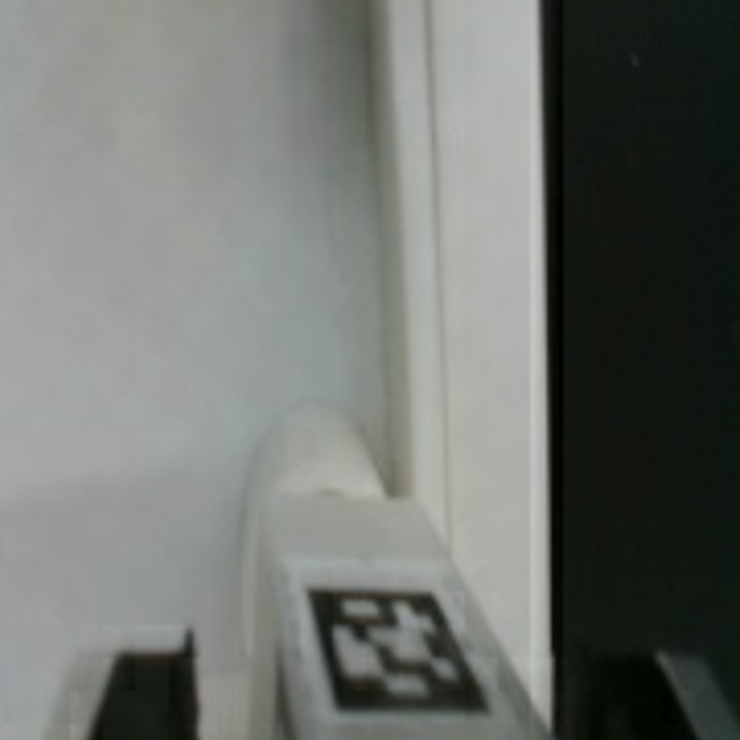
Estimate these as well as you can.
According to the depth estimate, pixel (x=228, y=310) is 0.144 m from the camera.
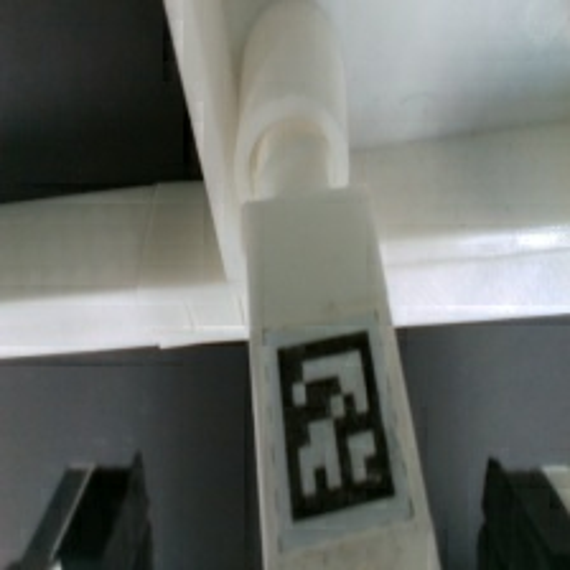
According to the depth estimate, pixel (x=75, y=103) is 0.143 m from the camera.
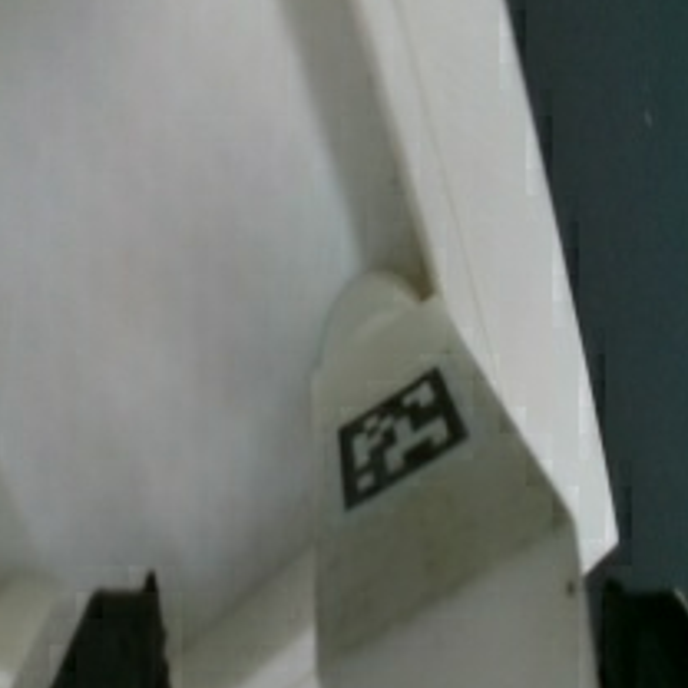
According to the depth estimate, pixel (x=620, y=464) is 0.167 m from the camera.
